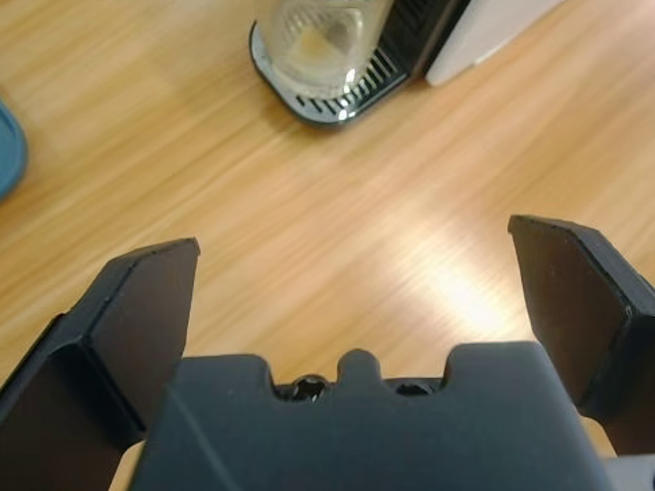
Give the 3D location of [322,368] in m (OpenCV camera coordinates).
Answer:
(-0.003, 0.076, 0.246)

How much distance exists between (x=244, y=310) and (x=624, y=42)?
1.146ft

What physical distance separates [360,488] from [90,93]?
0.931 feet

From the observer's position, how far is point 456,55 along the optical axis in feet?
0.80

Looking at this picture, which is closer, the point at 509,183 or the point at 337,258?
the point at 337,258

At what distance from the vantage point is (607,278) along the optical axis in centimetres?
7.8

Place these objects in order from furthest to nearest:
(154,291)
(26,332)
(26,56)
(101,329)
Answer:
(26,56)
(26,332)
(154,291)
(101,329)

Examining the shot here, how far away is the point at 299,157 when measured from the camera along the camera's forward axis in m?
0.27

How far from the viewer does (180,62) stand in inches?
10.48

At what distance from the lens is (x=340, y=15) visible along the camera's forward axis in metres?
0.18

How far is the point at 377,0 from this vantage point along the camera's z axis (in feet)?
0.57

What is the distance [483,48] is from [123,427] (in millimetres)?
285

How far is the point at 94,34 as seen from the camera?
0.862ft

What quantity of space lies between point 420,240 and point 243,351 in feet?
0.43

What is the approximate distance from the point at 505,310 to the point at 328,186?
14.5 cm

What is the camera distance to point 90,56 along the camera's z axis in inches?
10.26

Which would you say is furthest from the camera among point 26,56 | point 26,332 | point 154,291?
point 26,56

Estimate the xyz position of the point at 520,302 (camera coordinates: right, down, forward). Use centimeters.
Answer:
(13.1, 3.8, 26.6)

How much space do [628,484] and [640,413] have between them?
0.04 meters

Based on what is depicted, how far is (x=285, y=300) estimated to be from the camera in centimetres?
25.0

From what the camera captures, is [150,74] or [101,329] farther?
[150,74]

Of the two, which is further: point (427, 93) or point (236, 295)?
point (427, 93)

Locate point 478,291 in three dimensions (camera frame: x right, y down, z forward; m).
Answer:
(0.101, 0.031, 0.264)
